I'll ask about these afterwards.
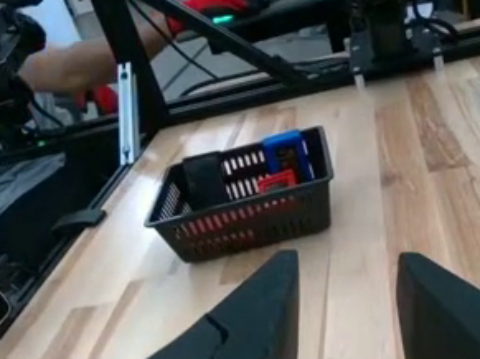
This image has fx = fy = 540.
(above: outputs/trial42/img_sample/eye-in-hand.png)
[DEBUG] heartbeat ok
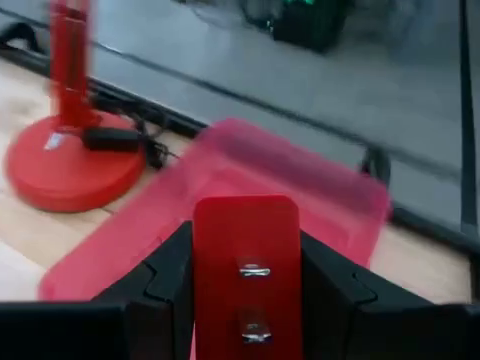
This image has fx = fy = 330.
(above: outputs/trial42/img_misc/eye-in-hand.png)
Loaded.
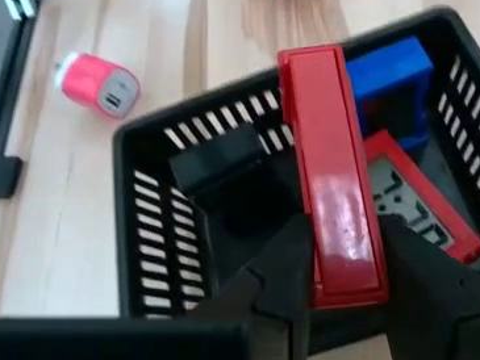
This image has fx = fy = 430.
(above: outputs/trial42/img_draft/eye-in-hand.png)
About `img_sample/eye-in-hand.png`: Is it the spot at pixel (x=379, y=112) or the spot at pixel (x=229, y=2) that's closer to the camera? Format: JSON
{"answer": "spot at pixel (x=379, y=112)"}

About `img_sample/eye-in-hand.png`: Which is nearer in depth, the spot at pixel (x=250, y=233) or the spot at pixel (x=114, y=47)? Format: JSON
{"answer": "spot at pixel (x=250, y=233)"}

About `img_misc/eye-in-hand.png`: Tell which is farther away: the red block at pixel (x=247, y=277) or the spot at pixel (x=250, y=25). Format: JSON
{"answer": "spot at pixel (x=250, y=25)"}

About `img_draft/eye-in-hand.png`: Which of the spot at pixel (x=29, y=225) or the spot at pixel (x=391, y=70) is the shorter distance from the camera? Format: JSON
{"answer": "spot at pixel (x=391, y=70)"}

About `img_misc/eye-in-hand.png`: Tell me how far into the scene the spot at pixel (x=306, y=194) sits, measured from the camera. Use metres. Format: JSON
{"answer_m": 0.373}

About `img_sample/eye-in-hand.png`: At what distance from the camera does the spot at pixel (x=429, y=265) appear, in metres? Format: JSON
{"answer_m": 0.093}

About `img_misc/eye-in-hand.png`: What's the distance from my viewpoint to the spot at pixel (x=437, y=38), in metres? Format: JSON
{"answer_m": 3.261}

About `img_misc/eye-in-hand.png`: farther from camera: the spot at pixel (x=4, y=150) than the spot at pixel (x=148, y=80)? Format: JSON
{"answer": false}

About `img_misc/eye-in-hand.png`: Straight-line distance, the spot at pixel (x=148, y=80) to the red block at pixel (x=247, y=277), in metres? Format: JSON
{"answer_m": 2.291}

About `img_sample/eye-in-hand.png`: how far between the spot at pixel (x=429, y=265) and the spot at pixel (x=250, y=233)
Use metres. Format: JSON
{"answer_m": 0.349}

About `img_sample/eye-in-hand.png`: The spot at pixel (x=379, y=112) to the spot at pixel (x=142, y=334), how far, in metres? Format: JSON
{"answer_m": 0.376}

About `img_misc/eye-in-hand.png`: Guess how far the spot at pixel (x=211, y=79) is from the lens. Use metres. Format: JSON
{"answer_m": 2.278}

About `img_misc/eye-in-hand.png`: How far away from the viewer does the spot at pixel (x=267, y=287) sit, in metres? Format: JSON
{"answer_m": 0.083}

